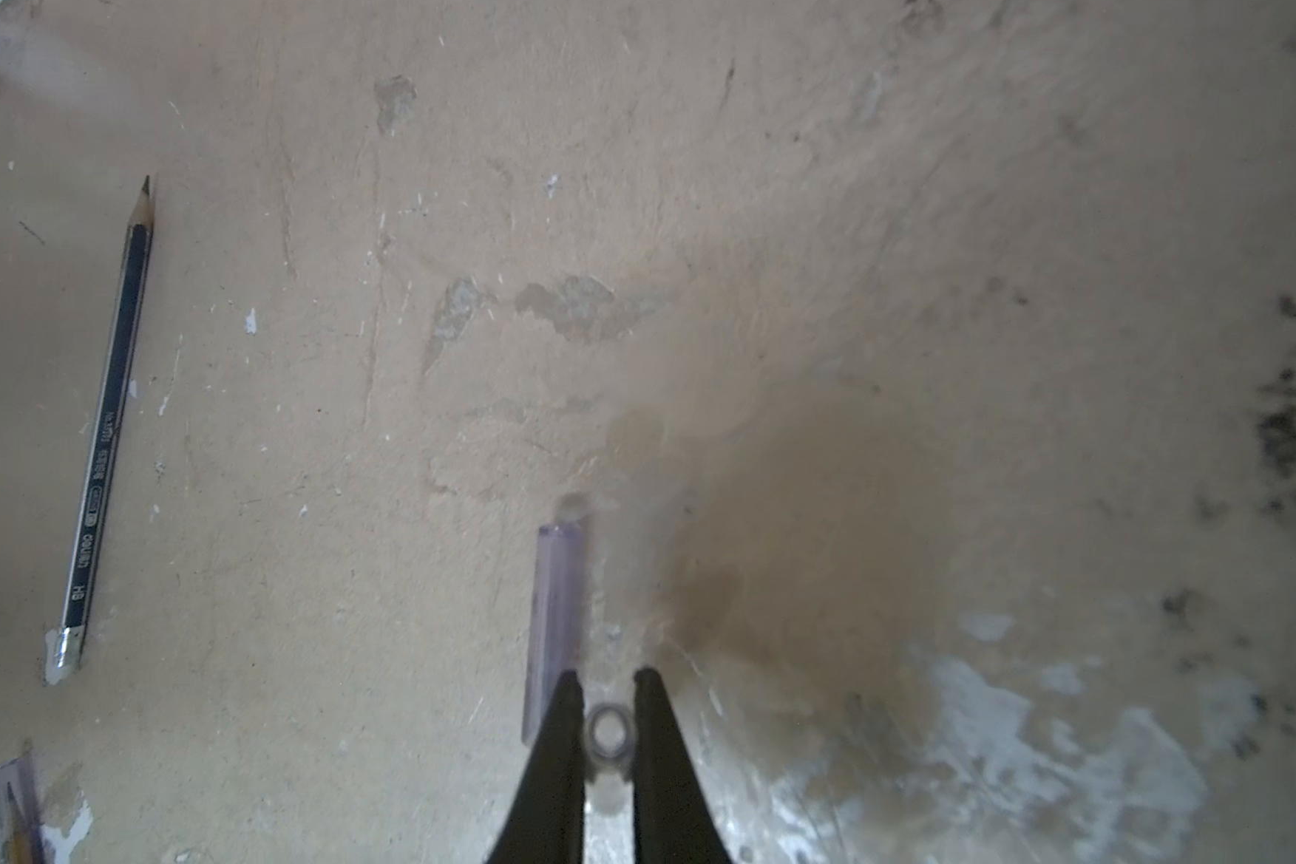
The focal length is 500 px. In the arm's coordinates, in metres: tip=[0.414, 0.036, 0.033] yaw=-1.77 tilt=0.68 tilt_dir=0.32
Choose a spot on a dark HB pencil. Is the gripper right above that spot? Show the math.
Dark HB pencil: pixel (106, 452)
Spot straight below the gripper: (638, 665)
Offset right in the image ≈ -0.222 m
Offset up in the image ≈ 0.048 m
Image right, in the arm's axes = (cos(yaw), sin(yaw)) = (cos(-1.77), sin(-1.77)) = (-0.198, -0.980)
Image up, in the arm's axes = (-sin(yaw), cos(yaw)) = (0.980, -0.198)
Move = offset right · image right + offset up · image up = -0.222 · (-0.198, -0.980) + 0.048 · (0.980, -0.198) = (0.091, 0.208) m
New position = tip + move = (0.414, 0.036) + (0.091, 0.208) = (0.505, 0.244) m
Length of the move = √(0.091² + 0.208²) = 0.227 m
Lined up (within 0.02 m)? 0.227 ≥ 0.02, so no
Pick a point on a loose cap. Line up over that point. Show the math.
Loose cap: pixel (554, 622)
Spot straight below the gripper: (638, 665)
Offset right in the image ≈ -0.022 m
Offset up in the image ≈ 0.007 m
Image right, in the arm's axes = (cos(yaw), sin(yaw)) = (cos(-1.77), sin(-1.77)) = (-0.198, -0.980)
Image up, in the arm's axes = (-sin(yaw), cos(yaw)) = (0.980, -0.198)
Move = offset right · image right + offset up · image up = -0.022 · (-0.198, -0.980) + 0.007 · (0.980, -0.198) = (0.011, 0.020) m
New position = tip + move = (0.414, 0.036) + (0.011, 0.020) = (0.425, 0.056) m
Length of the move = √(0.011² + 0.020²) = 0.023 m
Lined up before moving (within 0.02 m)? 0.023 ≥ 0.02, so no
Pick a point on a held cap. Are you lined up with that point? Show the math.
Held cap: pixel (611, 730)
Spot straight below the gripper: (638, 665)
Offset right in the image ≈ -0.007 m
Offset up in the image ≈ -0.015 m
Image right, in the arm's axes = (cos(yaw), sin(yaw)) = (cos(-1.77), sin(-1.77)) = (-0.198, -0.980)
Image up, in the arm's axes = (-sin(yaw), cos(yaw)) = (0.980, -0.198)
Move = offset right · image right + offset up · image up = -0.007 · (-0.198, -0.980) + (-0.015) · (0.980, -0.198) = (-0.013, 0.010) m
New position = tip + move = (0.414, 0.036) + (-0.013, 0.010) = (0.401, 0.046) m
Length of the move = √((-0.013)² + 0.010²) = 0.016 m
Lined up (within 0.02 m)? 0.016 < 0.02, so yes
